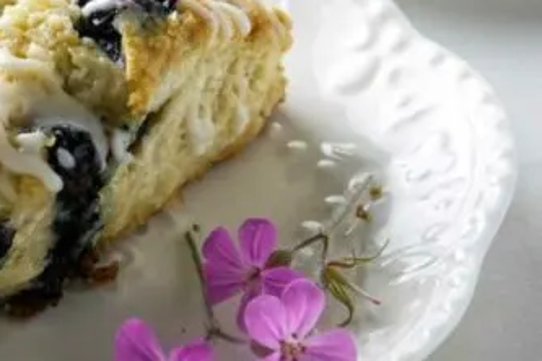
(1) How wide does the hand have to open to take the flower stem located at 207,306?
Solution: Best guess: 0.1 centimeters.
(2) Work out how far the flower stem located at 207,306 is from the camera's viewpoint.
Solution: About 51.8 centimeters.
